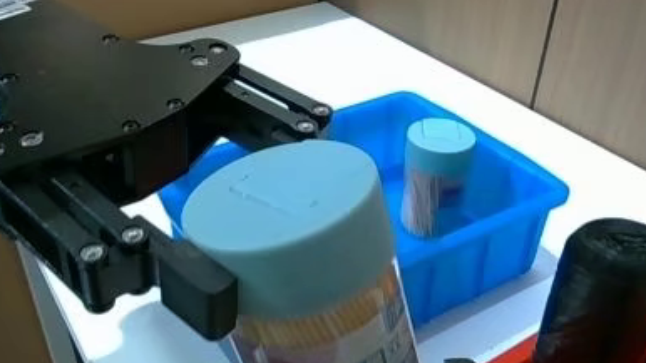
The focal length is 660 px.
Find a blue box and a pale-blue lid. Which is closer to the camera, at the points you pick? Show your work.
Blue box: pixel (514, 218), depth: about 42.3 cm
Pale-blue lid: pixel (293, 218), depth: about 14.7 cm
Compare the depths: 14.7 < 42.3
Answer: pale-blue lid
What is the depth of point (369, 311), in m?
0.15
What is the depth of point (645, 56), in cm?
57.1
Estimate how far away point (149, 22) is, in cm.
82.9
